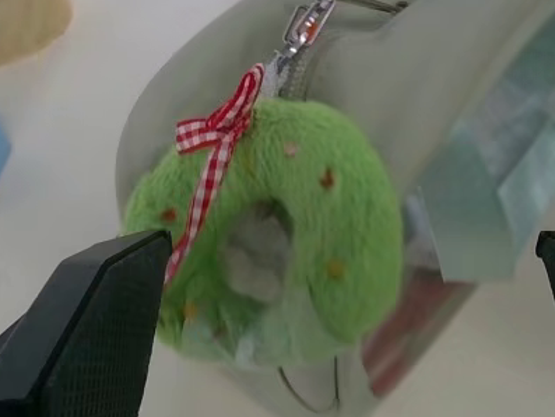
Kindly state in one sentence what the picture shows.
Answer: The picture shows a green plush wreath keychain with a checkered ribbon lying against a pale grayish item, viewed between dark gripper fingers.
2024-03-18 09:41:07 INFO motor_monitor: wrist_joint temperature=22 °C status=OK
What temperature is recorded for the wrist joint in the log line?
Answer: 22 °C
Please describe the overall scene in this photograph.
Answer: A green, ring-shaped plush wreath with small colored spots and a red-and-white checkered ribbon hangs from a metal clasp. It rests against a pale grayish pouch-like item on a light surface, with some reddish and pale bluish-green material visible to the right. Dark gripper fingers appear at the left and right edges of the image.
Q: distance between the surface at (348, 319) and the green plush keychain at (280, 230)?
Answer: roughly 0.025 metres
